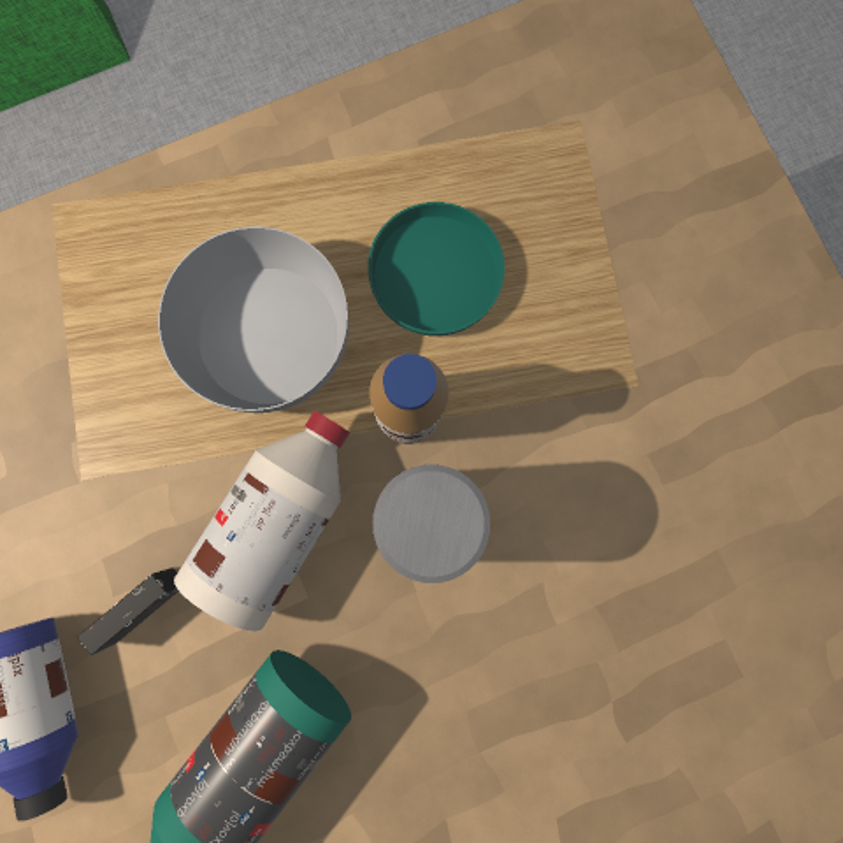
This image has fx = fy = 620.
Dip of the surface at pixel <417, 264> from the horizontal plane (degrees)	0
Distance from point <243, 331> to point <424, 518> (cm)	22.6
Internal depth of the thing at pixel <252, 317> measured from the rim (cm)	4.9
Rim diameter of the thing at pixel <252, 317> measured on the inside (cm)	12.9
